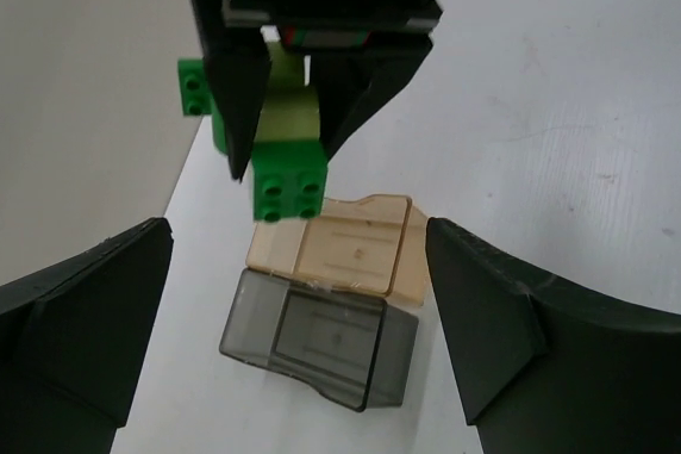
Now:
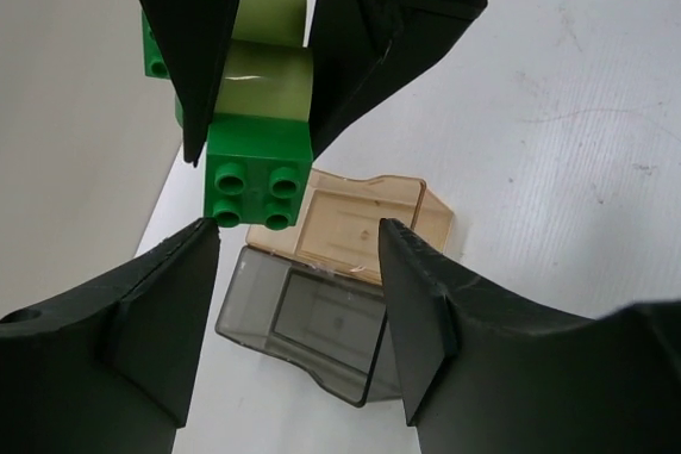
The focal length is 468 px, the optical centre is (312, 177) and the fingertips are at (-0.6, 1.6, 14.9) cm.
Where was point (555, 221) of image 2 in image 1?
[532, 229]
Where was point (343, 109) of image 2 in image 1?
[343, 126]
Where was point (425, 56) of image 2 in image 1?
[396, 84]
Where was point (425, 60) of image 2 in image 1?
[396, 87]
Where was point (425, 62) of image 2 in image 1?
[396, 88]
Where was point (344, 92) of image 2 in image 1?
[343, 115]
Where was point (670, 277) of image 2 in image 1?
[638, 273]
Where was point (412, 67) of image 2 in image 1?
[388, 92]
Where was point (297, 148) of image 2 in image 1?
[315, 159]
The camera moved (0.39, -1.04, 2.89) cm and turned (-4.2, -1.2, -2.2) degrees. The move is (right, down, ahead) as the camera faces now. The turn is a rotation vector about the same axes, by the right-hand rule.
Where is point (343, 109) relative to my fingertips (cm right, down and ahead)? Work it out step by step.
Match in image 1: (343, 126)
Lens distortion: small
Without the rotation = (343, 126) rotated by (4.2, 1.2, 2.2) degrees = (356, 92)
Parallax in y = 92 - 109 = -17 px
Pixels from centre = 92 - 177 = -85 px
Depth = (focal length · move down - pixels from centre · move ahead) / parallax = (468 · (-1.04) - (-85) · 2.89) / (-17) = (-486.72 - (-245.65)) / (-17) = -241.07 / (-17) = 14.2 cm
Right of the camera = (x - centre x) · depth / focal length = (343 - 312) · 14.2 / 468 = 0.9 cm
Down from the camera = (y - centre y) · depth / focal length = (109 - 177) · 14.2 / 468 = -2.1 cm
Offset = (right, down, depth) - fingertips = (0.9, -2.1, 14.2) - (-0.6, 1.6, 14.9) = (1.5, -3.7, -0.7) cm
Between the fingers? no
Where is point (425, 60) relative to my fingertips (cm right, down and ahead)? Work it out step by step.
Match in image 1: (396, 87)
Lens distortion: small, but the parallax is too slight for a reliable depth
Depth ≈ 13.4 cm
Right of the camera = (x - centre x) · depth / focal length = (425 - 312) · 13.4 / 468 = 3.2 cm
Down from the camera = (y - centre y) · depth / focal length = (60 - 177) · 13.4 / 468 = -3.4 cm
Offset = (right, down, depth) - fingertips = (3.2, -3.4, 13.4) - (-0.6, 1.6, 14.9) = (3.8, -5.0, -1.5) cm
Between the fingers? no
